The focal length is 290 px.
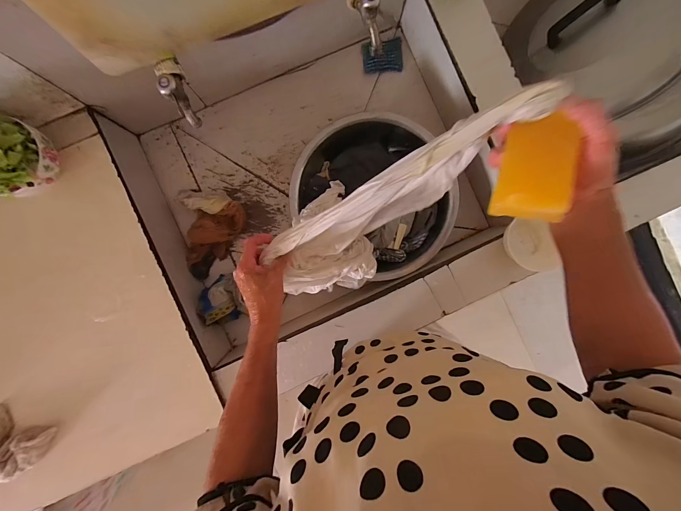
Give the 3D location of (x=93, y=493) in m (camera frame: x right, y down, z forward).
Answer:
(-0.759, 0.730, 0.878)

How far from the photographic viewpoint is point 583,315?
30.4 centimetres

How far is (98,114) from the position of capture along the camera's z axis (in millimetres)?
557

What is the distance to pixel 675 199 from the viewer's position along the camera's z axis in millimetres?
581

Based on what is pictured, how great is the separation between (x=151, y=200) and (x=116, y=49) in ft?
0.95

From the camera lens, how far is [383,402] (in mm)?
223

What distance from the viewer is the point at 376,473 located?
6.61 inches

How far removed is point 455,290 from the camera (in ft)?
1.85

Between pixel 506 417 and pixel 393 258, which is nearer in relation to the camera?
pixel 506 417

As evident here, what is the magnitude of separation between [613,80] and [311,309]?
78.4cm

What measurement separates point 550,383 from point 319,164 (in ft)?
1.94

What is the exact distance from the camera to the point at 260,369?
0.38 meters

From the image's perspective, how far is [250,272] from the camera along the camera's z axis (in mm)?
411

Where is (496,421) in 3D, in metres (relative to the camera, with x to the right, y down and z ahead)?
(0.100, 0.106, 0.183)

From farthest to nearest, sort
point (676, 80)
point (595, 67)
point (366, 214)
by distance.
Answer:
1. point (595, 67)
2. point (676, 80)
3. point (366, 214)

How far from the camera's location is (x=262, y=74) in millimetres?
683

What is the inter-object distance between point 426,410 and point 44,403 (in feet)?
2.73

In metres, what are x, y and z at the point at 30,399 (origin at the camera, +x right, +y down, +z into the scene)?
(-0.633, 0.294, 0.583)

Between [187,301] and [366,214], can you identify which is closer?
[366,214]

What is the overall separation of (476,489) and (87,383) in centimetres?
88.3

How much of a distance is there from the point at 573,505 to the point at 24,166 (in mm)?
753

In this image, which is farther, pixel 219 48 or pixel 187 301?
pixel 219 48

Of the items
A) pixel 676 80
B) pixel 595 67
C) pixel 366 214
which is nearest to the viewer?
pixel 366 214
